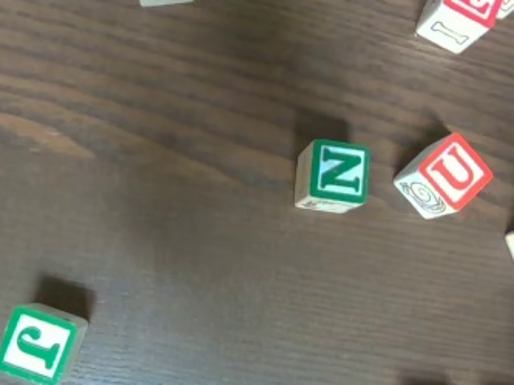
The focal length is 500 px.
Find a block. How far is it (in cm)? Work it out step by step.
Location: (445, 178)
Endpoints: (421, 152), (467, 204)
Span in the image = √((467 − 421)² + (204 − 152)²) = 69 px
Physical span ≈ 3.5 cm
Distance from the camera = focal length × physical span ÷ span in the image = 500 × 3.5 ÷ 69 = 25.4 cm
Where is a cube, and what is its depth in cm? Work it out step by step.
Location: (335, 163)
Endpoints: (296, 173), (367, 180)
Span in the image = √((367 − 296)² + (180 − 173)²) = 71 px
Physical span ≈ 3.5 cm
Distance from the camera = focal length × physical span ÷ span in the image = 500 × 3.5 ÷ 71 = 24.6 cm
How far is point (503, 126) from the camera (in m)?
0.288
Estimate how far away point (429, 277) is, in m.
0.277
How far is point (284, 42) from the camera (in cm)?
27.7
